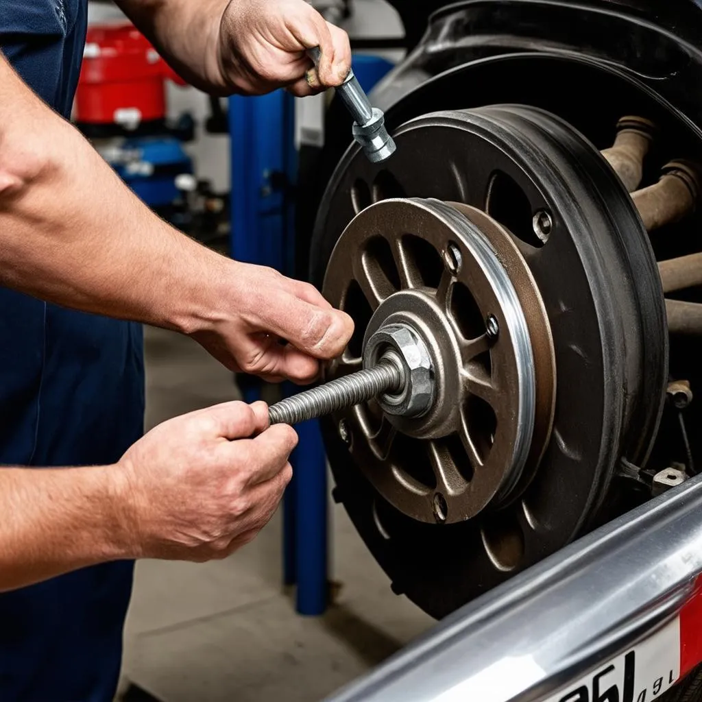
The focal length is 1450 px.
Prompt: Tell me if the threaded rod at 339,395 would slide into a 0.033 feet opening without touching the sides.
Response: no

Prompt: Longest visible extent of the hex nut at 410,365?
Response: approximately 0.3 feet

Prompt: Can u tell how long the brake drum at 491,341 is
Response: approximately 1.4 feet

